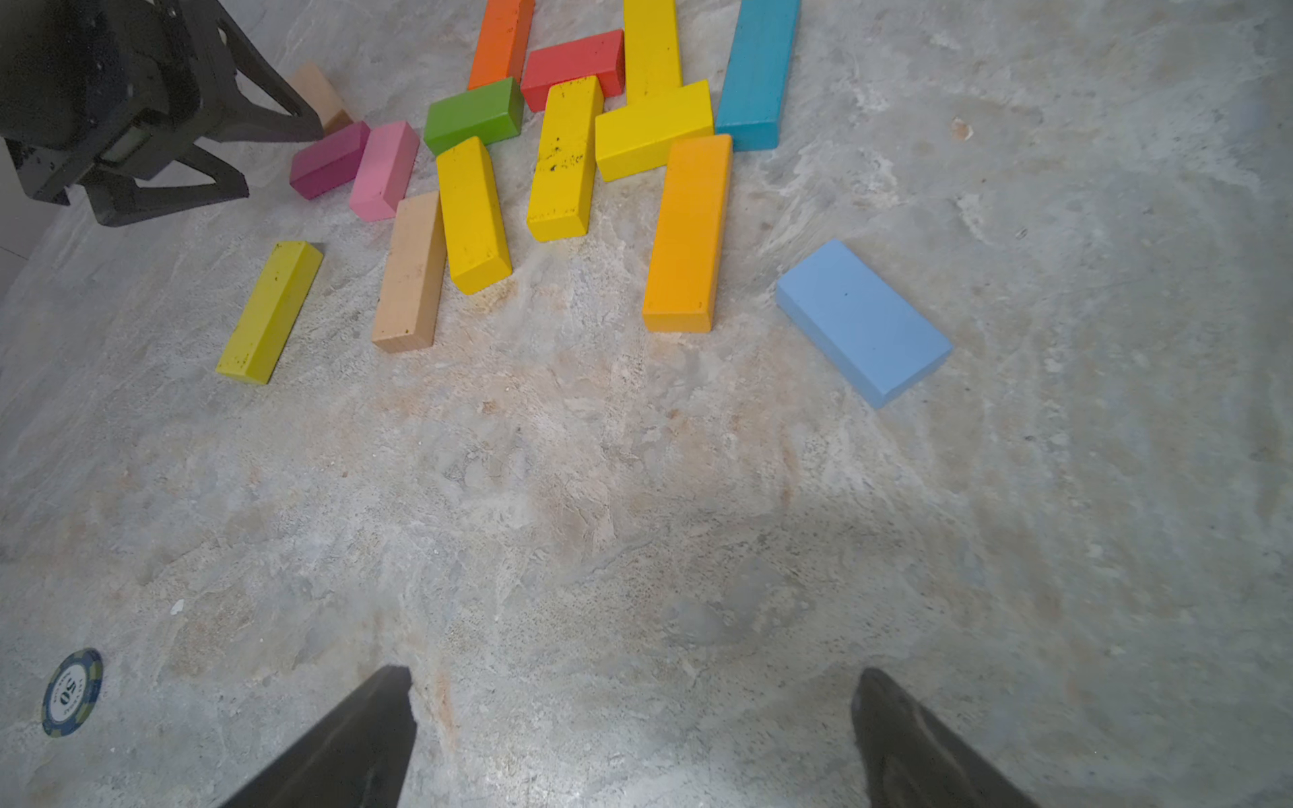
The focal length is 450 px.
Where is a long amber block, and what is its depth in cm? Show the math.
Position in the image: (690, 231)
Edge pixels: (675, 331), (701, 137)
Apparent size = √((701 − 675)² + (331 − 137)²) = 196 px
Real size ≈ 9.3 cm
Depth = focal length × real size / apparent size = 450 × 9.3 / 196 = 21.4 cm
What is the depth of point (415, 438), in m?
0.235
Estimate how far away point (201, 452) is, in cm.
28.2
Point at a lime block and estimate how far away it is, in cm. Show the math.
Position in the image: (269, 312)
Edge pixels: (239, 380), (306, 241)
Apparent size = √((306 − 239)² + (380 − 241)²) = 154 px
Real size ≈ 9.2 cm
Depth = focal length × real size / apparent size = 450 × 9.2 / 154 = 26.9 cm
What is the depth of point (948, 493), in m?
0.157
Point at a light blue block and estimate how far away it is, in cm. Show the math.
Position in the image: (863, 322)
Edge pixels: (805, 259), (917, 381)
Apparent size = √((917 − 805)² + (381 − 259)²) = 166 px
Real size ≈ 6.1 cm
Depth = focal length × real size / apparent size = 450 × 6.1 / 166 = 16.5 cm
